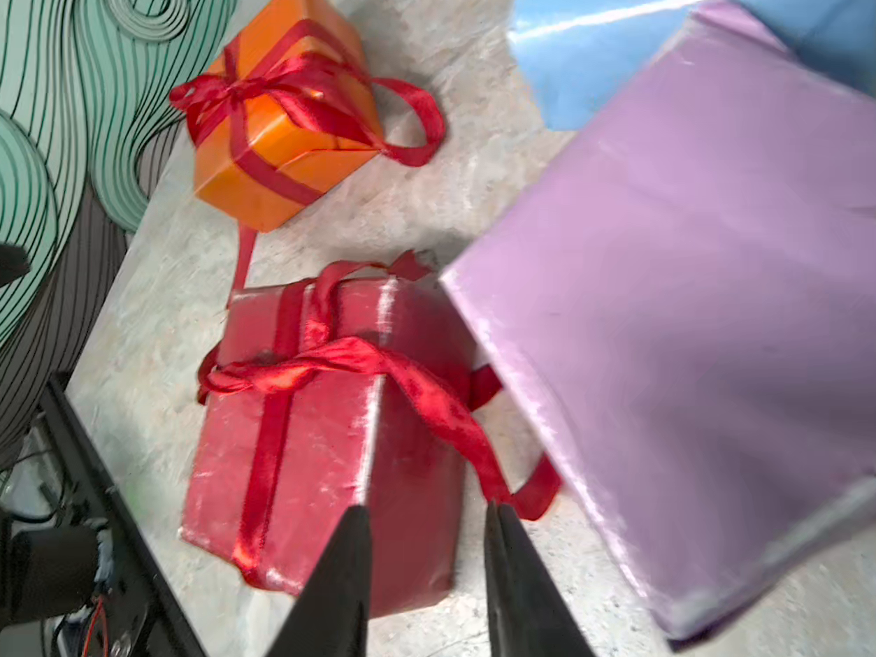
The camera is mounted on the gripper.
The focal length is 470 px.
TCP lateral offset to the orange box seen at (317, 159) (inches; count right as positive): -3.1
TCP lateral offset to the lilac box seen at (765, 302) (inches; use signs: + is right): 3.8
TCP lateral offset to the red ribbon seen at (345, 355) (inches; count right as positive): -1.3
TCP lateral offset to the red box seen at (364, 453) (inches; positive means right): -0.9
